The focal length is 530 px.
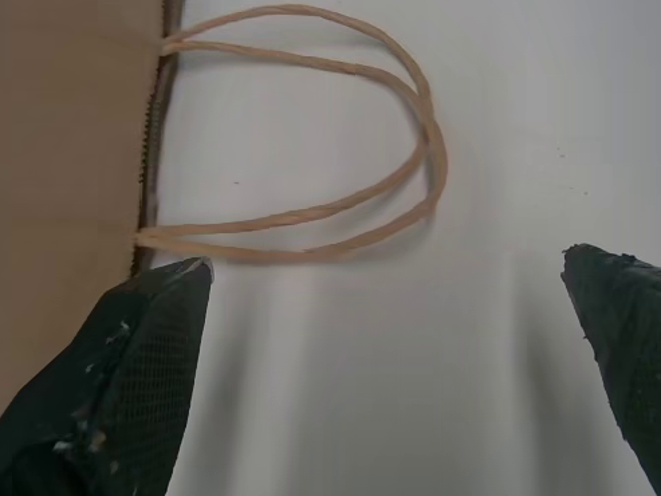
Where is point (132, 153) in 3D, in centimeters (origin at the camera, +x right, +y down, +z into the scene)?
(-6.3, -3.0, 17.0)

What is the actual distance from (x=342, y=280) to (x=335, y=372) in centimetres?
2.6

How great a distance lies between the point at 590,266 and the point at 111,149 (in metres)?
0.142

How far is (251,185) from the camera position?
0.169m

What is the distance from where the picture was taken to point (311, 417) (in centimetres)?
14.0

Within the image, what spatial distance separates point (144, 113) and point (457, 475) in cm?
14.5

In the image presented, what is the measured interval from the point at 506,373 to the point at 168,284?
91mm

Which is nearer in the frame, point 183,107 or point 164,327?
point 164,327

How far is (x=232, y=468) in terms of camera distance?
140 mm

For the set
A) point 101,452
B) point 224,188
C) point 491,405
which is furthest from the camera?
point 224,188

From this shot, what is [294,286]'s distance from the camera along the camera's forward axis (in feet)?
0.507

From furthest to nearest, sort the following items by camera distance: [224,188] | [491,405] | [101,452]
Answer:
[224,188] → [491,405] → [101,452]

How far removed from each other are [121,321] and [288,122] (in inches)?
4.58

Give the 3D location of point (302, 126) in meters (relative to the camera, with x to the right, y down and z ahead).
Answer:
(-0.009, -0.040, 0.174)

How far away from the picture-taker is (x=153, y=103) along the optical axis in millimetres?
180

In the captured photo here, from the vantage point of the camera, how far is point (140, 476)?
7.0 cm

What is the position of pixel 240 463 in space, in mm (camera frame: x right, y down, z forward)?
(-23, 56, 140)

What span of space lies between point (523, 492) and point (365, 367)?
1.90 inches

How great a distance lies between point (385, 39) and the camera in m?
0.177

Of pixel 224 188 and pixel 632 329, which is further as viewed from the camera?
pixel 224 188

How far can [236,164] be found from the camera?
17.3cm

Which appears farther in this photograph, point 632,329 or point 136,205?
point 136,205

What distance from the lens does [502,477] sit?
12.6cm
